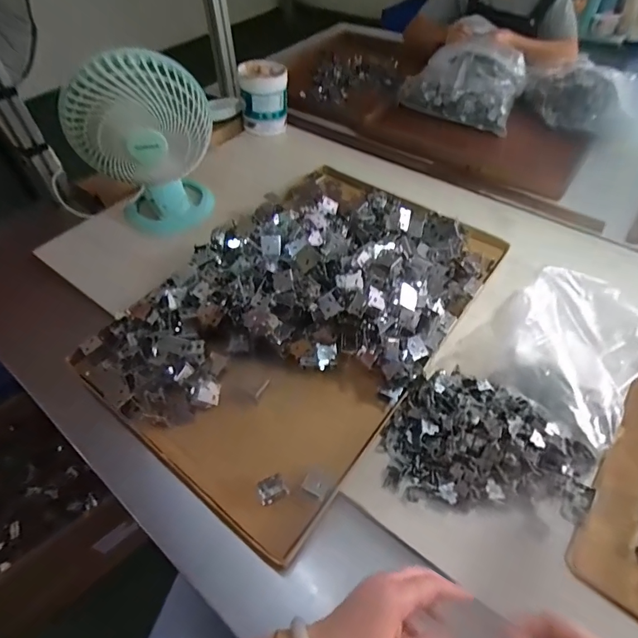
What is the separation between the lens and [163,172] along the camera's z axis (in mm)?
739

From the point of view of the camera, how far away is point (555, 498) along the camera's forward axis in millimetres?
492

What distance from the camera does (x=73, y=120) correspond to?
0.673 m

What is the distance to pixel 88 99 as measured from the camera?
0.684 m

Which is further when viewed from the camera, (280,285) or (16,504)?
(16,504)

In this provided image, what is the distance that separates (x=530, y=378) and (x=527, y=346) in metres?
0.042

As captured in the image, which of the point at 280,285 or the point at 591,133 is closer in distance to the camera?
the point at 280,285

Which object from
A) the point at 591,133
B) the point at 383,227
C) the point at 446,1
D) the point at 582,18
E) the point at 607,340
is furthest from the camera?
the point at 446,1

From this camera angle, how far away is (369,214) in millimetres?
755

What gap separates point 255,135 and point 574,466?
1.089 meters

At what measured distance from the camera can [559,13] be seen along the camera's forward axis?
129.2 cm

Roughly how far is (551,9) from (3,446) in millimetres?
2074

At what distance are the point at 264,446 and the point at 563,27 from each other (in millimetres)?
1562

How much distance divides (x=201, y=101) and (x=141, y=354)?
17.58 inches

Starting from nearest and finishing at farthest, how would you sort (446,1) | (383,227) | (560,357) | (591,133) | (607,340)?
1. (560,357)
2. (607,340)
3. (383,227)
4. (591,133)
5. (446,1)

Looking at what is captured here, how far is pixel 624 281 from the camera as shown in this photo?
726 millimetres

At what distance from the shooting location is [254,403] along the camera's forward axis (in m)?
0.568

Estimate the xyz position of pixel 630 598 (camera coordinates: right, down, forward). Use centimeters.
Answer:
(33.3, 29.8, 43.9)

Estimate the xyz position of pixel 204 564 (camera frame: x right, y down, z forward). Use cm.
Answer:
(-15.8, 33.8, 56.7)

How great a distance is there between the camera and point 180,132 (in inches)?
27.41

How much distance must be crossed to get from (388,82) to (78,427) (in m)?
1.379

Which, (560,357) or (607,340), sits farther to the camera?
(607,340)

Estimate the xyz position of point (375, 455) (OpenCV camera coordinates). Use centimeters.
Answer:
(7.3, 17.8, 53.7)
